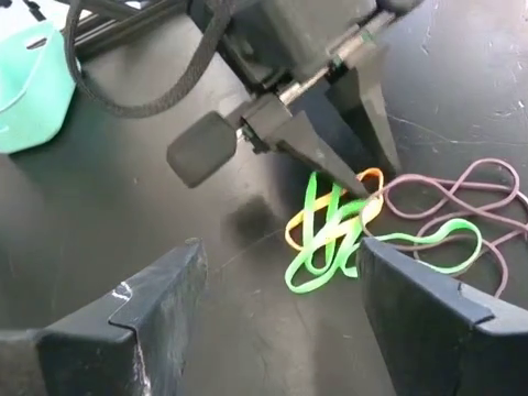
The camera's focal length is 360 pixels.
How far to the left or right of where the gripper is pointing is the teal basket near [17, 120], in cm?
24.6 cm left
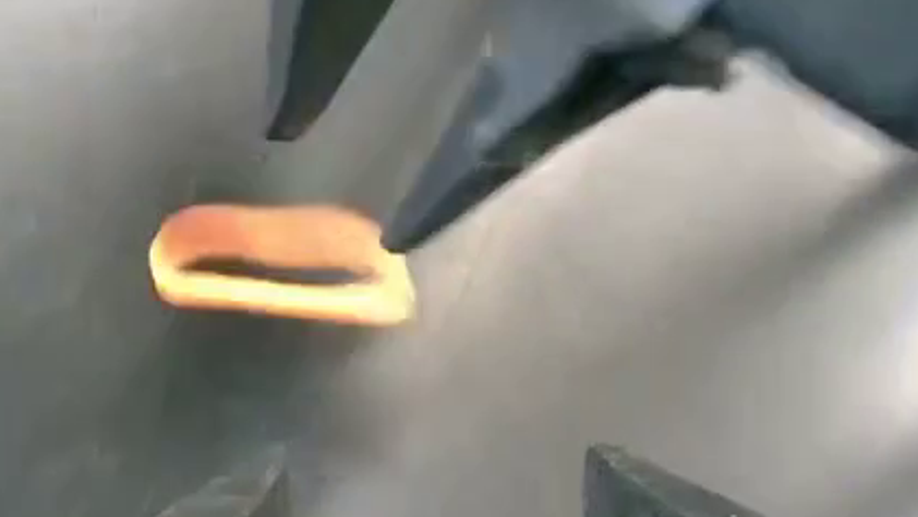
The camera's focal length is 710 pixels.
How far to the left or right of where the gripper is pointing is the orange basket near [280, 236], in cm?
3.8 cm left
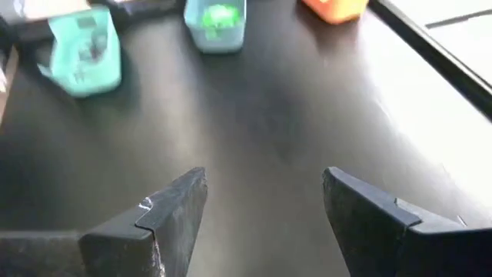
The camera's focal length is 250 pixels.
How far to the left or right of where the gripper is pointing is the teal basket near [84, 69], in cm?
25.4 cm left
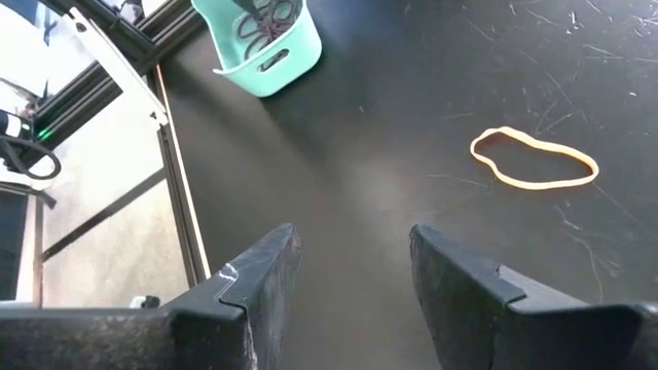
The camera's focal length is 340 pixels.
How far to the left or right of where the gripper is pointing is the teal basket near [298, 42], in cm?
3.8 cm left
